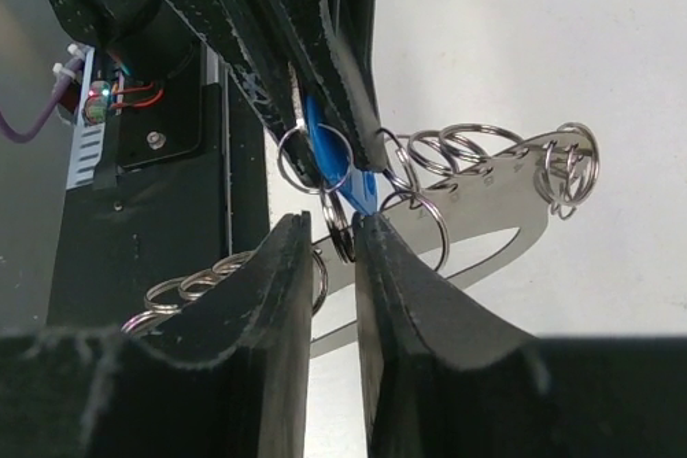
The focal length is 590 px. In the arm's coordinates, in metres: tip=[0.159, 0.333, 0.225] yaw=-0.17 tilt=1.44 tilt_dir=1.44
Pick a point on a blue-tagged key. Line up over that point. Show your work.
Blue-tagged key: pixel (359, 188)
Spot straight below the gripper: (433, 384)
Offset right in the picture ≈ 0.008 m (as if seen from straight overhead; perspective puts the point's pixel left of the landing spot)
Offset up in the picture ≈ 0.009 m
Picture right, in the arm's axes = (cos(yaw), sin(yaw)) = (cos(-0.17), sin(-0.17)) = (0.986, -0.169)
Picture up, in the arm's axes = (-sin(yaw), cos(yaw)) = (0.169, 0.986)
Move = offset right × picture right + offset up × picture up = 0.008 × (0.986, -0.169) + 0.009 × (0.169, 0.986) = (0.009, 0.008) m
New position = tip + move = (0.159, 0.333) + (0.009, 0.008) = (0.168, 0.341) m
Length of the move = √(0.009² + 0.008²) = 0.012 m
Lined up to begin with (within 0.02 m)? 0.012 < 0.02, so yes
